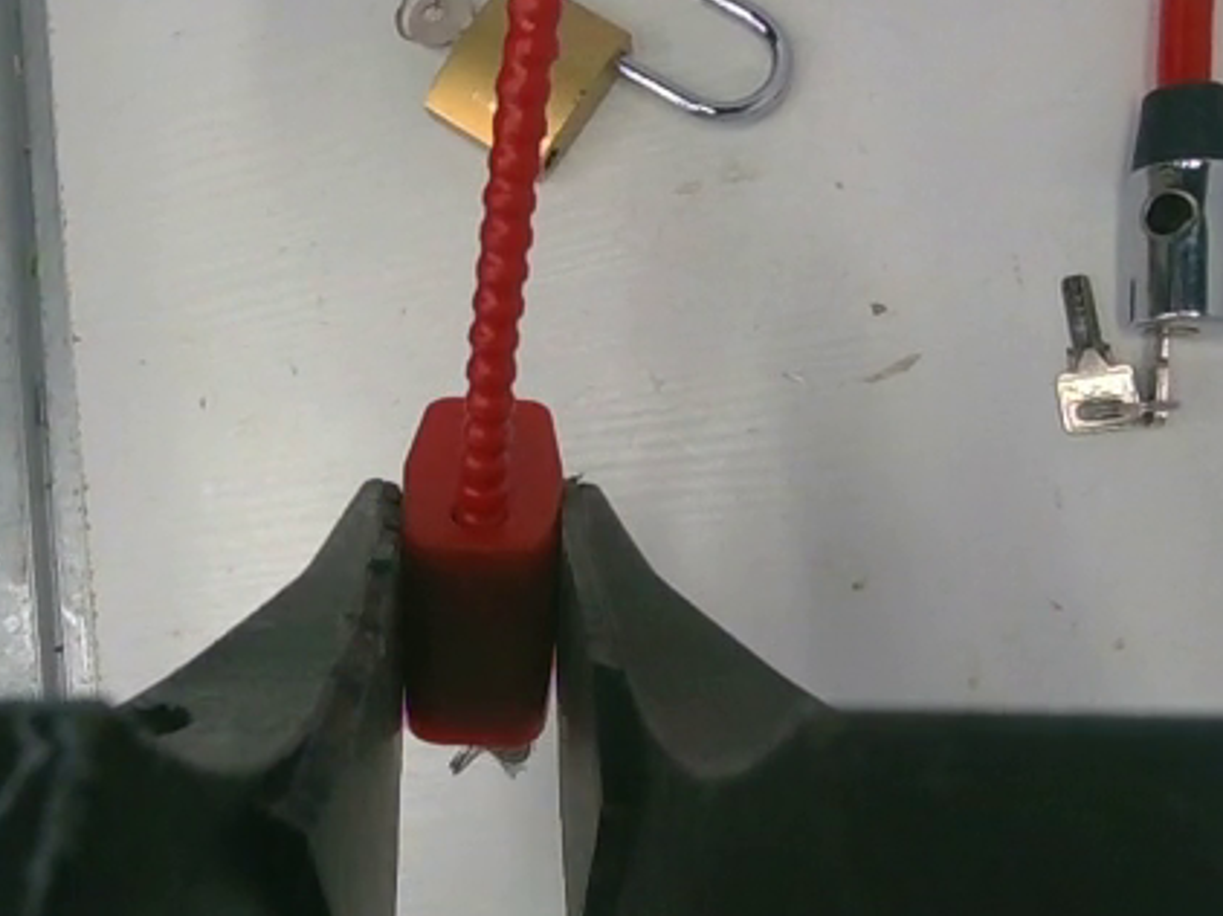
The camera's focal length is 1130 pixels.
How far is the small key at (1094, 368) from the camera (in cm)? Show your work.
Real size ≈ 3.9 cm
Edge pixels: (1079, 277), (1105, 429)
Size in the image = √((1105 − 1079)² + (429 − 277)²) = 154 px
Distance from the camera = focal length × real size ÷ size in the image = 1130 × 3.9 ÷ 154 = 28.6 cm
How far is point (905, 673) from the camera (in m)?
0.28
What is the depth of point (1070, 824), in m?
0.03
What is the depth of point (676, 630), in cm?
9.5
